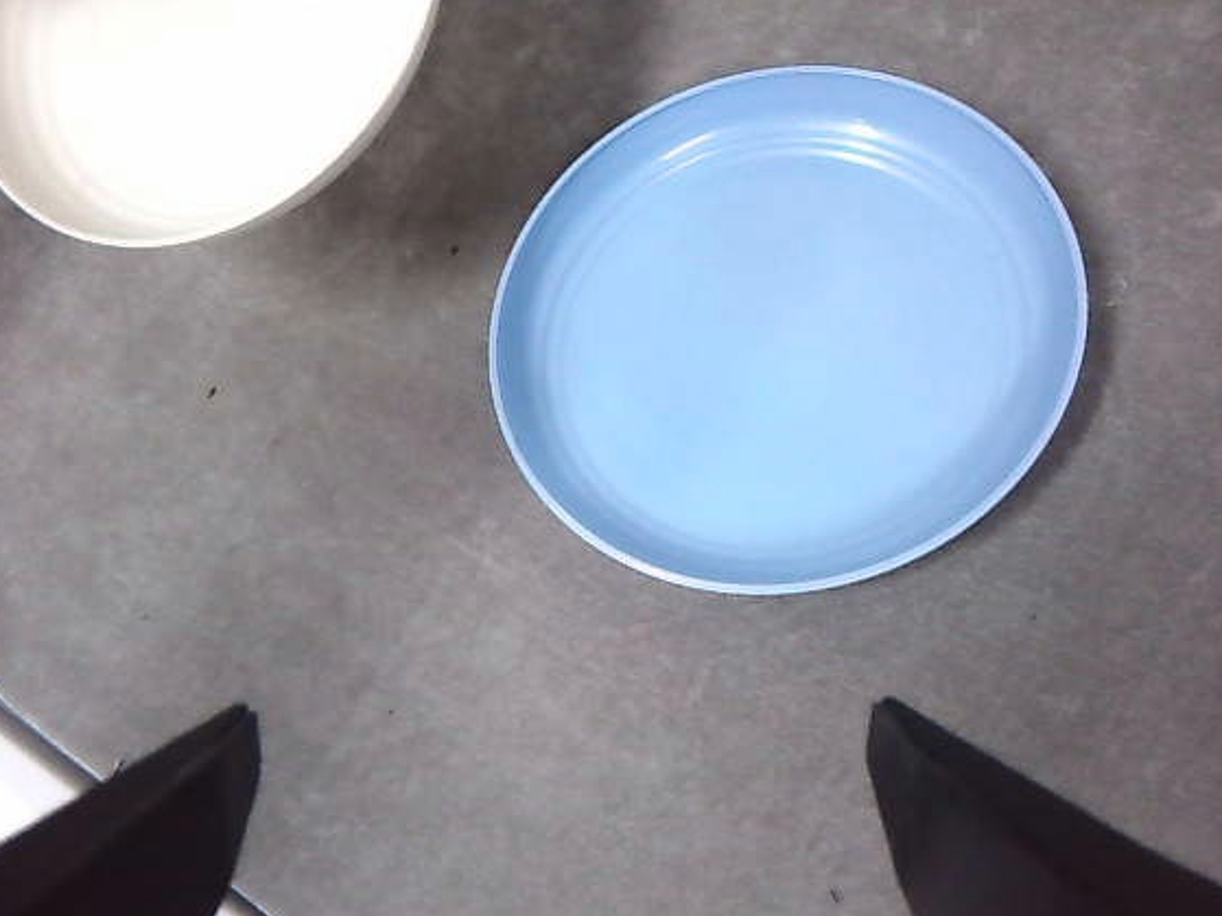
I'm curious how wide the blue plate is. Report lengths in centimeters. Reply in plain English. Measured across, the blue plate comes to 20 cm.
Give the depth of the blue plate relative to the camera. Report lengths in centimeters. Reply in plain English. The camera is separated from the blue plate by 35 cm.
